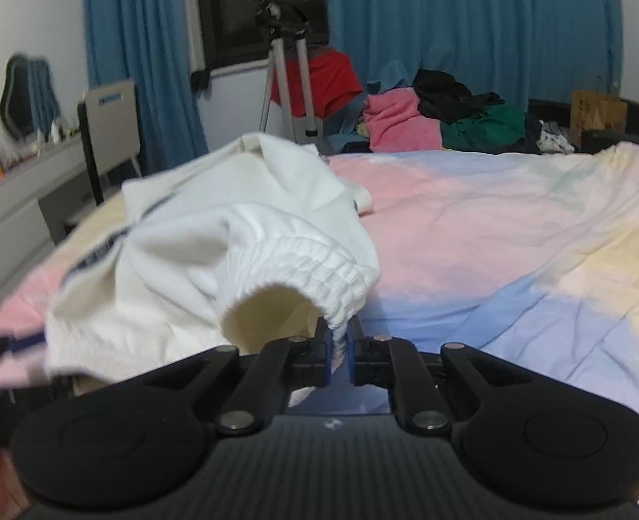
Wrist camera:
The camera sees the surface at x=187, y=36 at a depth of 1.46 m.
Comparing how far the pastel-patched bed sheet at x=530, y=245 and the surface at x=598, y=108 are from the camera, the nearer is the pastel-patched bed sheet at x=530, y=245.
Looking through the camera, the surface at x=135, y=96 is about 1.28 m away.
